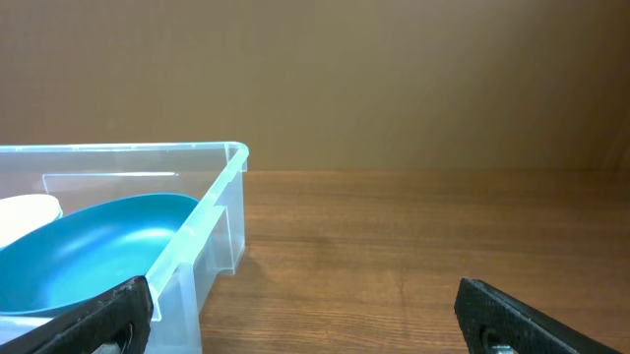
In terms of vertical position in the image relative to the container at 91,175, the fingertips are further down.
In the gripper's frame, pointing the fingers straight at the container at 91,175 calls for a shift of 29.5 cm to the left and 10.3 cm down.
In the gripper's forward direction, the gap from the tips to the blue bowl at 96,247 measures 23.4 cm.
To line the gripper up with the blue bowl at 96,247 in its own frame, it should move 25.8 cm to the left and 16.3 cm down.
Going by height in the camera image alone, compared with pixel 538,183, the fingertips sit lower.
